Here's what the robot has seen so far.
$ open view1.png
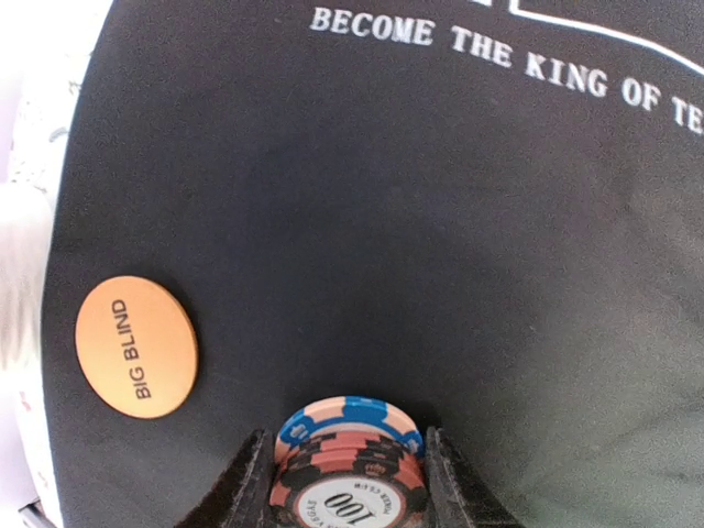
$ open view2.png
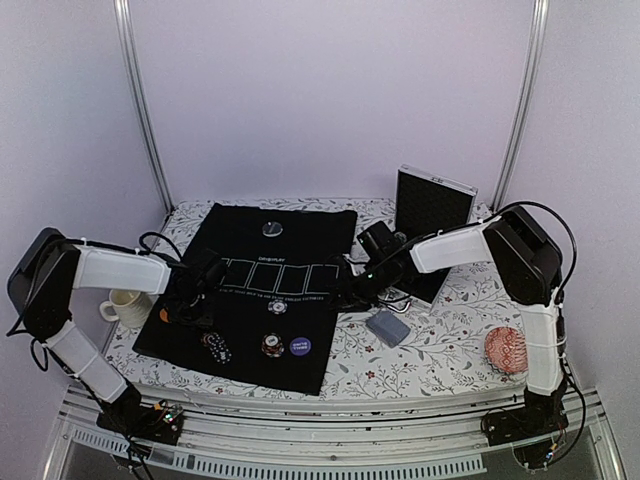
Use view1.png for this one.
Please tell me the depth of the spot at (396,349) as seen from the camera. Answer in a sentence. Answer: The camera is 93 millimetres from the spot at (396,349).
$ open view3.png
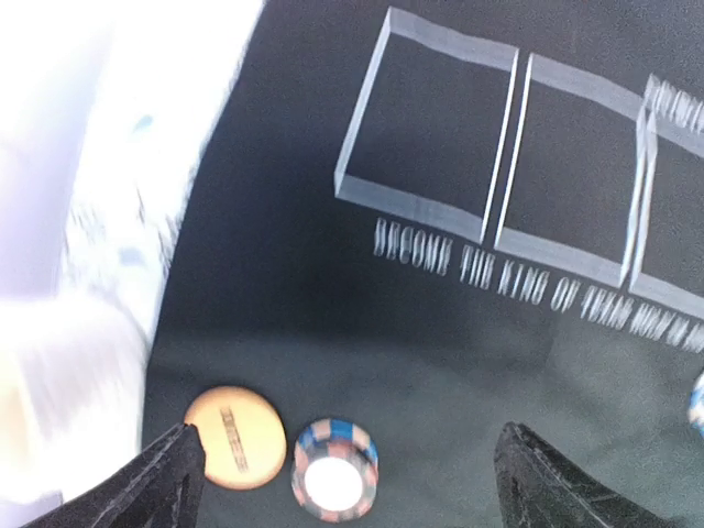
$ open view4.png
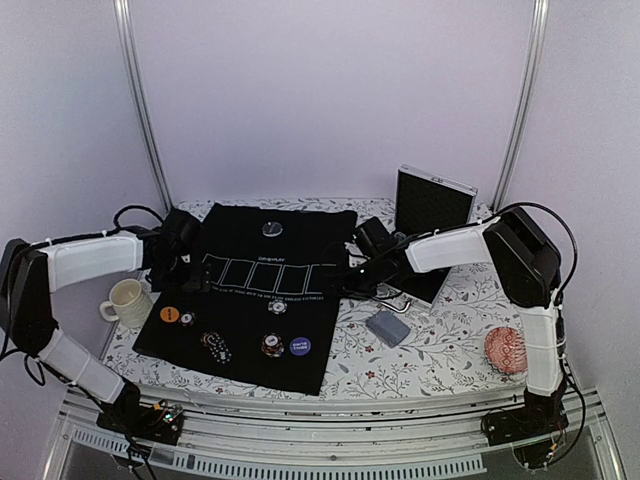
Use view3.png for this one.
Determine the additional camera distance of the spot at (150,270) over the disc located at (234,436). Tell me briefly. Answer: Estimated 26 millimetres.
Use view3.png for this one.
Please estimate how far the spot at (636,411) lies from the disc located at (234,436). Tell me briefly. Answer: approx 207 millimetres
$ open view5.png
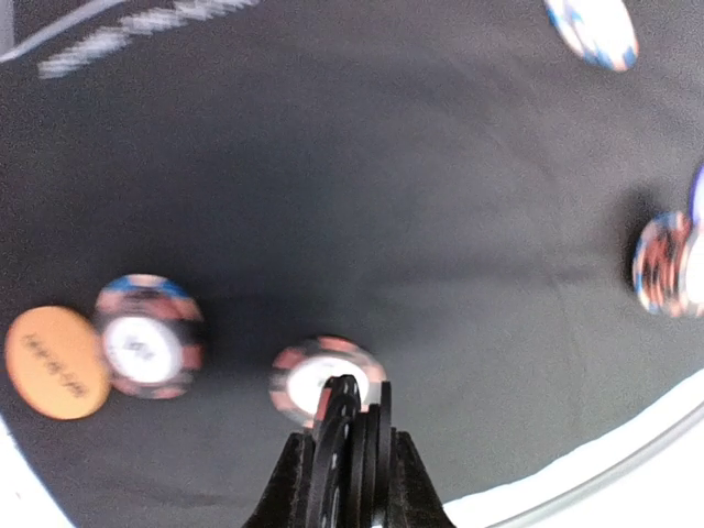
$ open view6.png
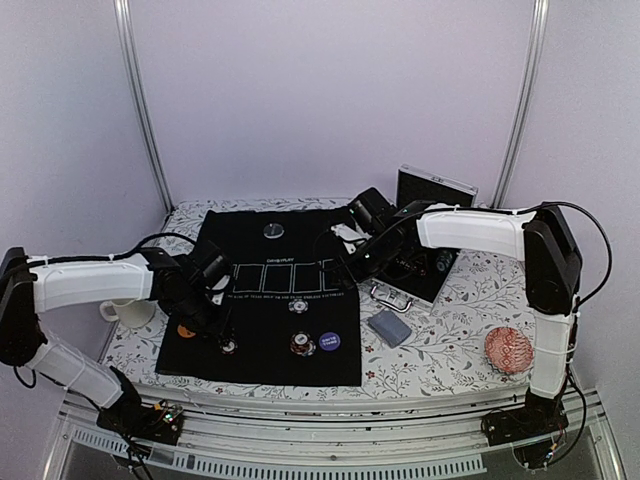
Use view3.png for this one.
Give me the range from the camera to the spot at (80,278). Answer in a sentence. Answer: It's roughly 196 millimetres from the lens.
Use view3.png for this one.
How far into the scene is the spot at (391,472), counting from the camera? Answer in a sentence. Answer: I'd estimate 159 millimetres.
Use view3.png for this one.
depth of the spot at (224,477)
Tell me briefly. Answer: Maybe 159 millimetres.
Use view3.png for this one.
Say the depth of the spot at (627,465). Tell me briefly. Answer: Roughly 143 millimetres.
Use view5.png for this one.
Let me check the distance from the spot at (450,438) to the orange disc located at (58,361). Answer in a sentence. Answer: I get 172 millimetres.
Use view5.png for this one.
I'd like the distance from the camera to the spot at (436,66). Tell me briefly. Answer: Estimated at 120 millimetres.
